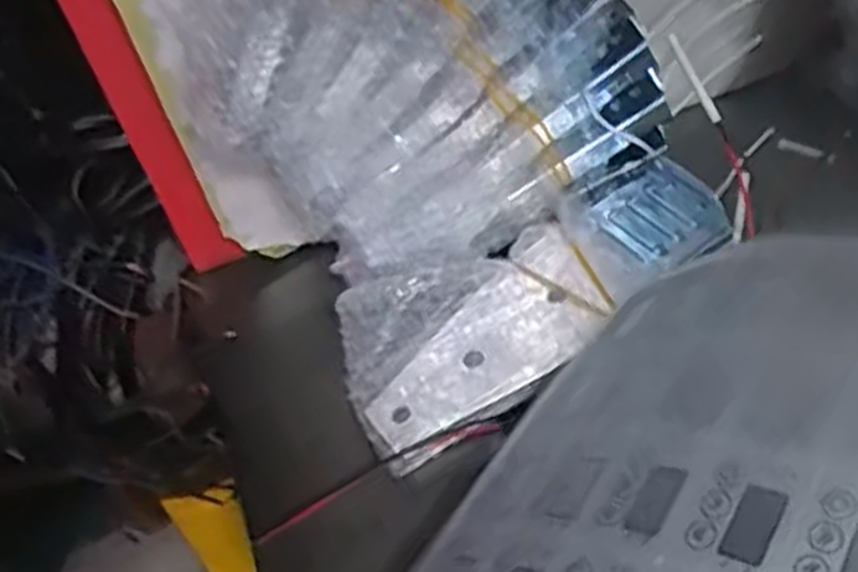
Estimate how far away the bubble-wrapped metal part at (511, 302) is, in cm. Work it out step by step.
Endpoints: (351, 405), (707, 185)
Real span ≈ 18.7 cm
Span in the image = sqrt((707 - 351)^2 + (405 - 185)^2) = 418 px
Focal length ≈ 980 px
Distance from the camera = focal length * real span / span in the image = 980 * 18.7 / 418 = 43.8 cm
